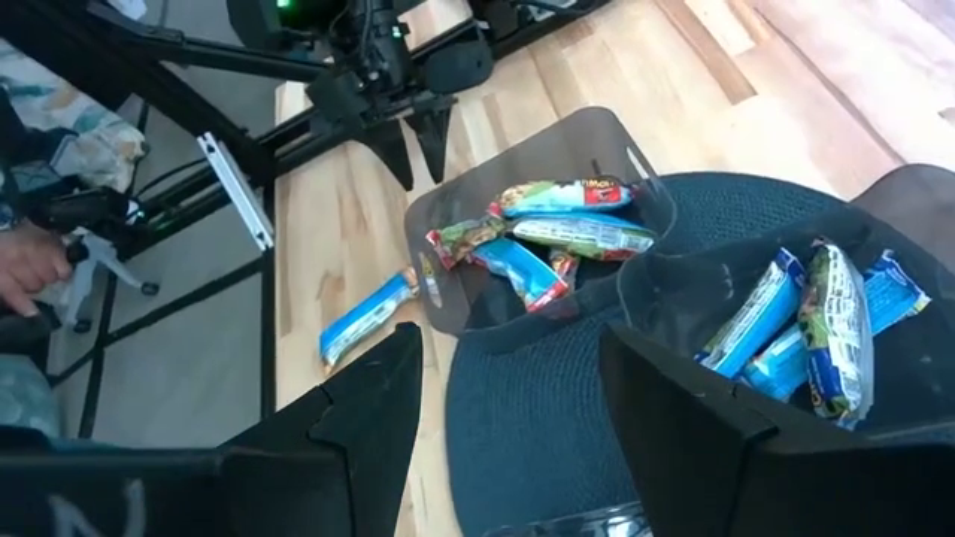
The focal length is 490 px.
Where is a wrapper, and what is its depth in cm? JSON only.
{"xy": [770, 305], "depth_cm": 32.2}
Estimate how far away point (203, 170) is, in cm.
70.8
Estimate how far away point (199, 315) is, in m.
1.904
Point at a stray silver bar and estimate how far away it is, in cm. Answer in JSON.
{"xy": [224, 164], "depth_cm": 58.5}
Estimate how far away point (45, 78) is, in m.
2.428
